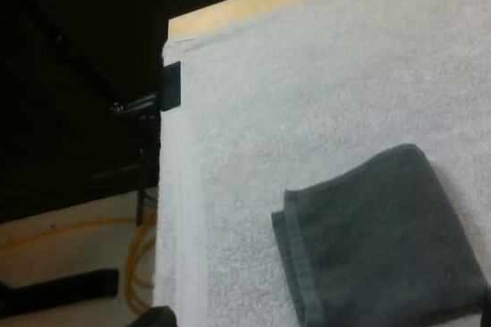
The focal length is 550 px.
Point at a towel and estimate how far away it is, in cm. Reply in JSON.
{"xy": [380, 264], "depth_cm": 43.2}
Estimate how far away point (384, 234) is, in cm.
44.3
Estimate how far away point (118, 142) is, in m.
1.452
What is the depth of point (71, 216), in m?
1.766
